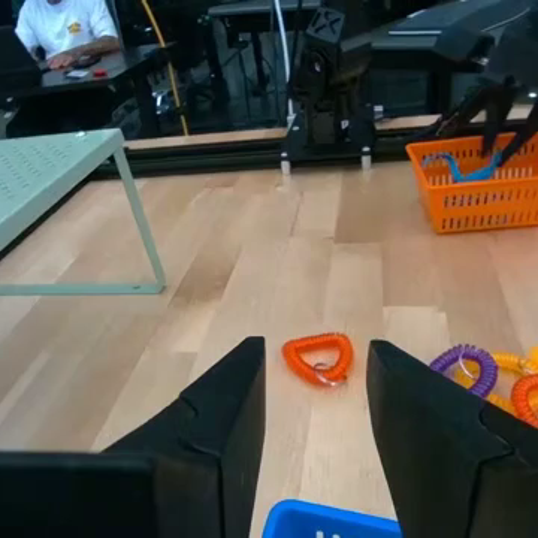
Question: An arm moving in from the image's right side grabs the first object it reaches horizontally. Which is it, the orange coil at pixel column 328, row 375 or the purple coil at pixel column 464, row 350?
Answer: the purple coil

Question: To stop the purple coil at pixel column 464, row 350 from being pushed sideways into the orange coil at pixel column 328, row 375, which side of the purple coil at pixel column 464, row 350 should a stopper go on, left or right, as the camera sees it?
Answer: left

